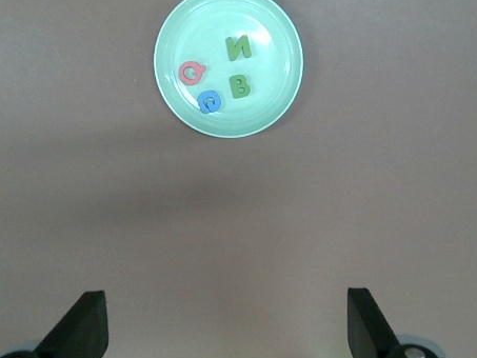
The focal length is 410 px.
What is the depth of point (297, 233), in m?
0.613
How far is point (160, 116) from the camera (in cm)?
58.1
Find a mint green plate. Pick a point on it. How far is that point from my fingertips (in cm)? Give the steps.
Where the fingertips would meet: pixel (227, 296), depth ~ 16.4 cm
Mint green plate: pixel (229, 54), depth ~ 55.3 cm
Ahead = object depth - fingertip depth = 55.3 - 16.4 = 38.9 cm
Right of the fingertips ~ -2.3 cm
Down from the fingertips ~ -18.7 cm
Total distance = sqrt(ahead**2 + right**2 + down**2) = sqrt(38.9**2 + (-2.3)**2 + (-18.7)**2) = 43.2 cm
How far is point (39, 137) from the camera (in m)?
0.594
